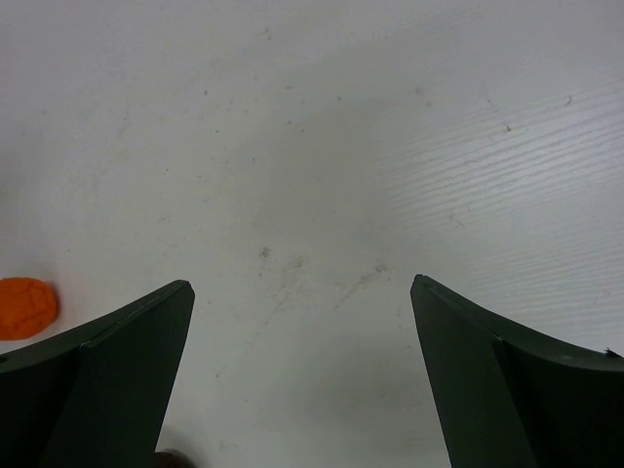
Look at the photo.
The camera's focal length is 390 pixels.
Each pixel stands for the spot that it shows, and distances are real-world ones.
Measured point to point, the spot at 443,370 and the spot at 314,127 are 23.2 cm apart.
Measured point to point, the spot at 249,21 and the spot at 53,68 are 26.5 cm apart.
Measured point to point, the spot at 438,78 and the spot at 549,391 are 25.4 cm apart.
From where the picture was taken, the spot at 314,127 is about 30.4 cm away.
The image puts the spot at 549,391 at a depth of 6.2 cm.
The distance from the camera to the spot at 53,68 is 43.7 cm.
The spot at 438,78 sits 26.9 cm from the camera.
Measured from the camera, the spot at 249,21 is 33.3 cm away.
